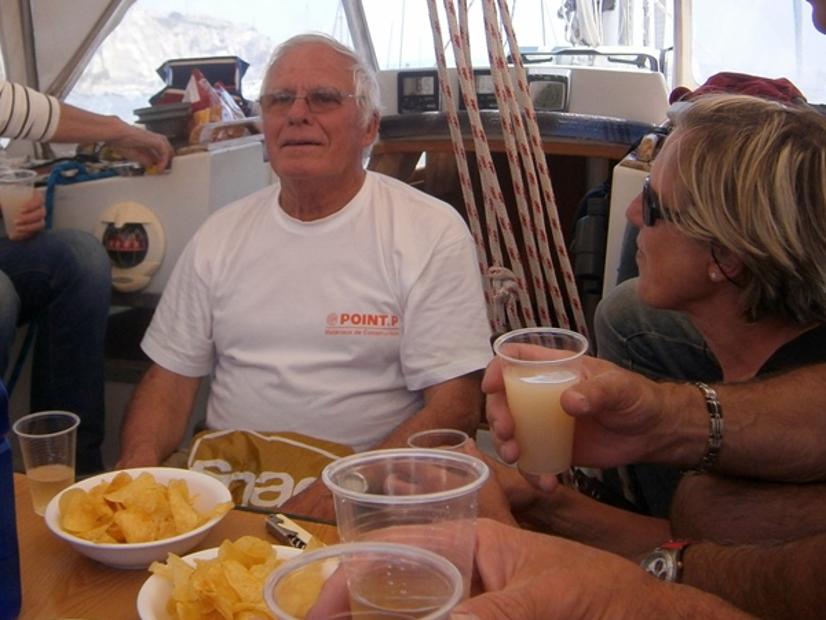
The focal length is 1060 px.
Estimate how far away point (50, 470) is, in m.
1.074
